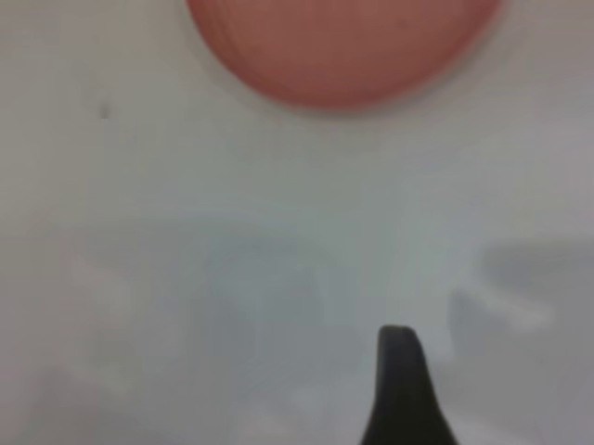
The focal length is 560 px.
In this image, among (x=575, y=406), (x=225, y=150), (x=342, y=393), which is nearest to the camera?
(x=575, y=406)

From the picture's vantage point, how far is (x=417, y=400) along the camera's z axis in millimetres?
94

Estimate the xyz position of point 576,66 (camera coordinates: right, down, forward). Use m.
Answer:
(0.156, -0.089, 0.313)

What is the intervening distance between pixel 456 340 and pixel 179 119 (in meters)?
0.222

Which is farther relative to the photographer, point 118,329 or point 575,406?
point 118,329

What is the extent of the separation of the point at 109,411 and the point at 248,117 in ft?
0.693

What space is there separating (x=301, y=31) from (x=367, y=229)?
131mm

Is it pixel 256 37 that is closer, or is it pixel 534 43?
pixel 534 43

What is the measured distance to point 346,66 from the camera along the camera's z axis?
343 mm

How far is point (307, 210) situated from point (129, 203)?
0.406 ft

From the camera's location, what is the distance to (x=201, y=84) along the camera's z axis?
14.72 inches

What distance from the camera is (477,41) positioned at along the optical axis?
0.328m

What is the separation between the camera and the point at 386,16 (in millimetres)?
340

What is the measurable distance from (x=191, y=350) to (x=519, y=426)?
0.638ft

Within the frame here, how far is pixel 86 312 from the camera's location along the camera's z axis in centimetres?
38.2

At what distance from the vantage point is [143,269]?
37.3 centimetres

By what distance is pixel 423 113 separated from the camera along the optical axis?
33.3cm

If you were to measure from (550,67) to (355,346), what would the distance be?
0.629 ft

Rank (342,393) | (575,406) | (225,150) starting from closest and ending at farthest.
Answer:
(575,406), (342,393), (225,150)

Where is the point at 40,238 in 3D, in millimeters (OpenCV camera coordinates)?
(-175, 8, 397)

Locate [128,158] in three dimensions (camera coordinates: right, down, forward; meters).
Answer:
(-0.111, -0.046, 0.384)

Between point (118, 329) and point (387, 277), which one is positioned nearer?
point (387, 277)

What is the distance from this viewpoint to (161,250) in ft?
1.217
